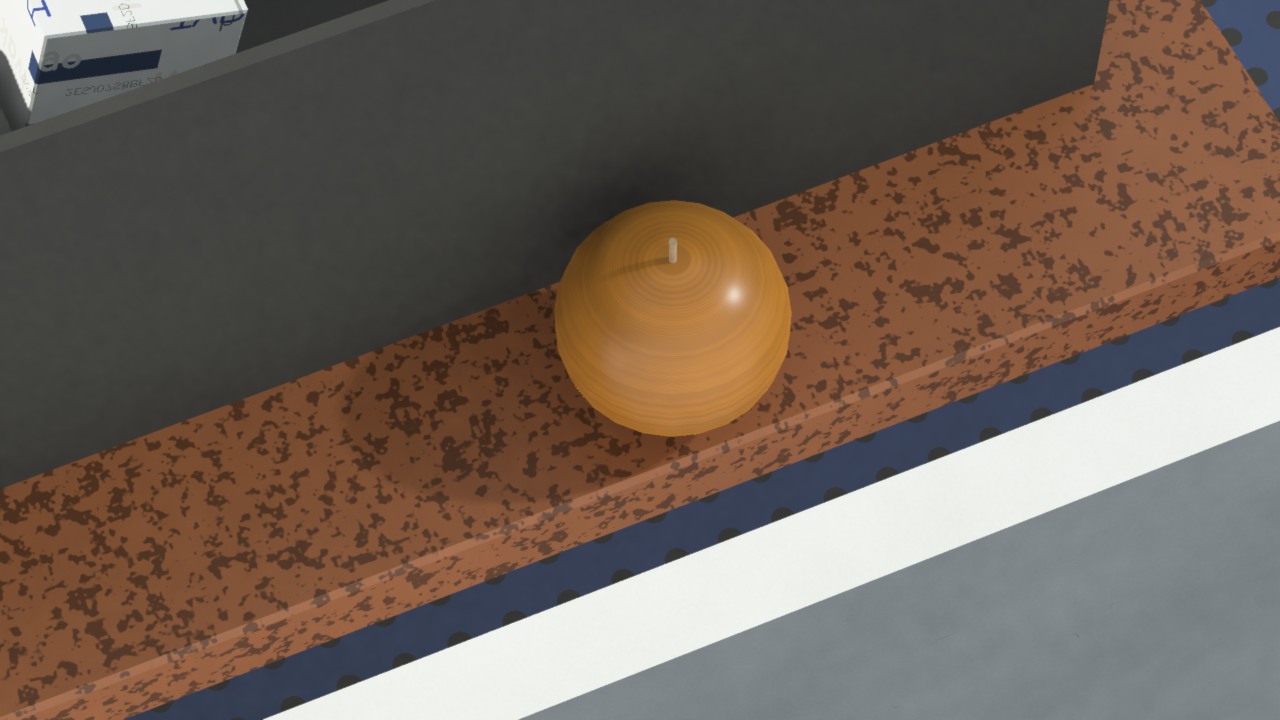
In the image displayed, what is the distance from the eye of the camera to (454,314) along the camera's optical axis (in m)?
1.084

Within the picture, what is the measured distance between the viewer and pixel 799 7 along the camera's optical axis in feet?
3.354

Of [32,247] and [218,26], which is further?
[218,26]

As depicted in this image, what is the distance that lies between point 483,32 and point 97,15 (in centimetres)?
15.2

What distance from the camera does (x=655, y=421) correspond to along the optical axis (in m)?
1.029

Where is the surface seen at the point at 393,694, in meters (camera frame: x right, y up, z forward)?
(-0.049, -0.066, 0.658)

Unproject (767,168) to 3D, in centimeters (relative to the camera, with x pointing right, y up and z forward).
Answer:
(4.2, 6.3, 109.1)

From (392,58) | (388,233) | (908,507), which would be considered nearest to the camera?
(908,507)

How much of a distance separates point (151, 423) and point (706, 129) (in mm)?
201

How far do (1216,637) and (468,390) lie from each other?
357 mm

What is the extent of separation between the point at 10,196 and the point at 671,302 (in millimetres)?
204

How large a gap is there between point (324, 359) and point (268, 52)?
0.539ft

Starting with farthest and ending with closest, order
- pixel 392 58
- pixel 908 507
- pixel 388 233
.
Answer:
1. pixel 388 233
2. pixel 392 58
3. pixel 908 507

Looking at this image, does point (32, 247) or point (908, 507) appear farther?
point (32, 247)

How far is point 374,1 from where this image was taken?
1151 millimetres

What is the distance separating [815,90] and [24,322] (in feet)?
0.861

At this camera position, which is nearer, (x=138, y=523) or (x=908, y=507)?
(x=908, y=507)

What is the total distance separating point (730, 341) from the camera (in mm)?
1015

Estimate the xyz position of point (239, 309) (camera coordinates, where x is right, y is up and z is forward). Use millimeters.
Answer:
(-124, 16, 1029)

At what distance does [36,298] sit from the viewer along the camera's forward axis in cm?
98.0

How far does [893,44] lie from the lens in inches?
41.80

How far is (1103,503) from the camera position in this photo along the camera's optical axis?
686mm

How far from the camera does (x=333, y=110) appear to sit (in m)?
0.965
